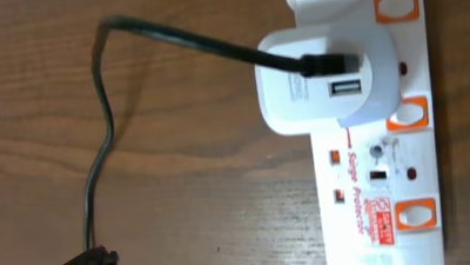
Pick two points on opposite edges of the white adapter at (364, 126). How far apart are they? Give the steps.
Actual size ≈ 7.4 cm
Edge pixels: (287, 134), (432, 120)
Size in the image = sqrt((432 - 287)^2 + (134 - 120)^2) = 146 px
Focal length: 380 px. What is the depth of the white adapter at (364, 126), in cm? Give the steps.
Distance from the camera = focal length * actual size / size in the image = 380 * 7.4 / 146 = 19.3 cm
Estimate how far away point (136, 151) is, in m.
0.287
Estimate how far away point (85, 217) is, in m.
0.314
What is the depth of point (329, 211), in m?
0.214
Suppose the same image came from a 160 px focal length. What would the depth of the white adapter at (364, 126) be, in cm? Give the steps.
Distance from the camera = focal length * actual size / size in the image = 160 * 7.4 / 146 = 8.1 cm
